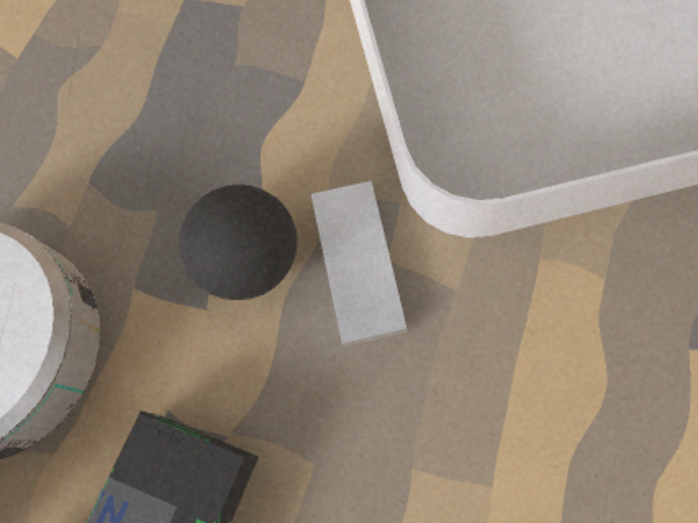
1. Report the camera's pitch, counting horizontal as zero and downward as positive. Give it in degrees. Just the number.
74
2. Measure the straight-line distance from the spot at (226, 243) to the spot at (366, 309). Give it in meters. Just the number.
0.060
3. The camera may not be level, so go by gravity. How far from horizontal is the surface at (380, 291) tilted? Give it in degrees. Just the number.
0
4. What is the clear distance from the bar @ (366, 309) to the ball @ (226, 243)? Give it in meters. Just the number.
0.011
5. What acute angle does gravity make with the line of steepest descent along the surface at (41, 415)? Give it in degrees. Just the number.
0
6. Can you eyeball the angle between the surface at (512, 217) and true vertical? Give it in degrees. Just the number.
0
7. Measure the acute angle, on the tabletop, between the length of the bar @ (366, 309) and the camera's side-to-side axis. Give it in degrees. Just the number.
78
